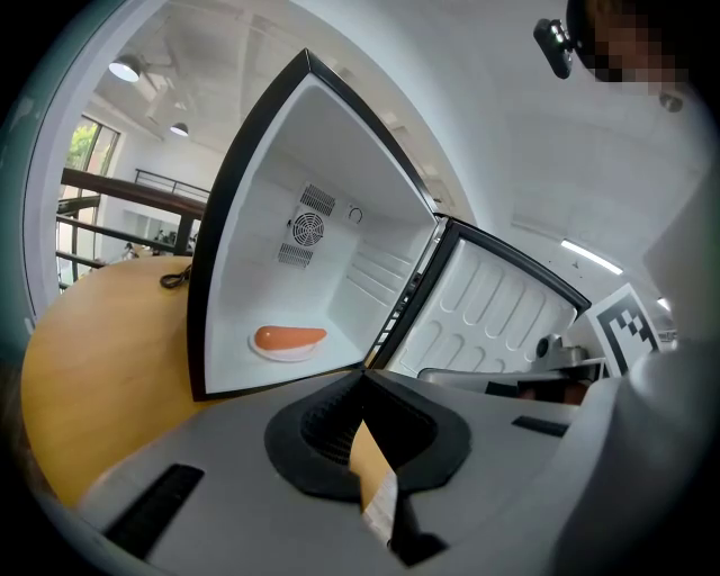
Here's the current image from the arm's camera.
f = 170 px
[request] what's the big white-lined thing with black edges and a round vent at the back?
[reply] an open mini fridge
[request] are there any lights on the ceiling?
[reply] yes, there are a few
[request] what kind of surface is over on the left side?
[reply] it's a light wooden tabletop with a rounded edge.
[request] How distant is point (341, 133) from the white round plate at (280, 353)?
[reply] 34.0 centimetres
